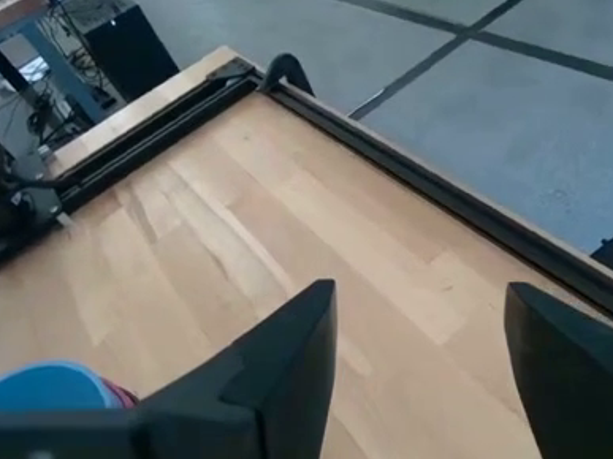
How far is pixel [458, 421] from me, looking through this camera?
Roughly 0.346m
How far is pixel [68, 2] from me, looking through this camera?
Roughly 2.674m
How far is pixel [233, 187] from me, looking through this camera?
Roughly 0.631m
